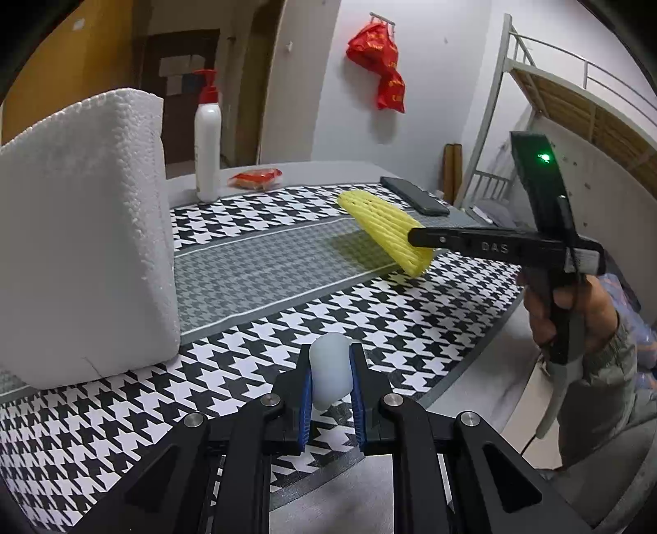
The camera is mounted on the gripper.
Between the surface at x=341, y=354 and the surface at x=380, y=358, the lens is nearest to the surface at x=341, y=354.
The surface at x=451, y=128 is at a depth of 173 cm.
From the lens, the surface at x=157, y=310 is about 12 cm away.
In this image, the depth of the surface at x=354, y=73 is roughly 105 cm.
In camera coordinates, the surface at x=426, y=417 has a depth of 6 cm.
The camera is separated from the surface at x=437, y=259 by 30 cm.
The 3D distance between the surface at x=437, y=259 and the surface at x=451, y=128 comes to 218 cm.
